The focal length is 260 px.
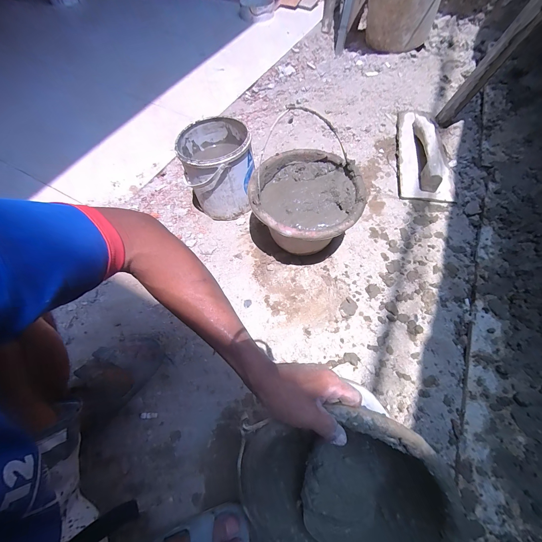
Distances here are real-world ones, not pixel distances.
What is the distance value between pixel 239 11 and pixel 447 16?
40.26 inches

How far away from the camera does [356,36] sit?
4.196 ft

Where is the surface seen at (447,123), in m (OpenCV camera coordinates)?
(0.576, -0.481, 0.864)

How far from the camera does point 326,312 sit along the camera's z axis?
1.968ft

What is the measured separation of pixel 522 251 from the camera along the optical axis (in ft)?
2.023

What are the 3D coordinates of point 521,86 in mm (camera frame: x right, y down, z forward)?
(870, -640, 920)

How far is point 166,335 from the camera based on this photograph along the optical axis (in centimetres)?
59.7

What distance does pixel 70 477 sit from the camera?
35.1 cm

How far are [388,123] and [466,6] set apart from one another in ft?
2.611

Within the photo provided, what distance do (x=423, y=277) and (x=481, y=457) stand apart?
0.345 meters

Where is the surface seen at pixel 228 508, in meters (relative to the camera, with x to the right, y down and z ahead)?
(-0.069, 0.380, 0.423)

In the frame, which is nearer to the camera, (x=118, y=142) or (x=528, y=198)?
(x=528, y=198)

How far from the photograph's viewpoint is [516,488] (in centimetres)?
42.2

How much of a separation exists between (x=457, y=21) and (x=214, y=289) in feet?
5.324

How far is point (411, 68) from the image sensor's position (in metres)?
1.020

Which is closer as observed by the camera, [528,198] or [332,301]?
[332,301]

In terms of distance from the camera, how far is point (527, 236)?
0.633 metres

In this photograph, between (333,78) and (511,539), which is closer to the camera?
(511,539)

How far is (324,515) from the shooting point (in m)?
0.346

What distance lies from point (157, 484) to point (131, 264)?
433mm

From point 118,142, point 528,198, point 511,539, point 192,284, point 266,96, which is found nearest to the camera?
point 192,284

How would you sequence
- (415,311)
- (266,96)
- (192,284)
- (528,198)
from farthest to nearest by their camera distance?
(266,96)
(528,198)
(415,311)
(192,284)

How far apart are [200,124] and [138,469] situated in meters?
0.751
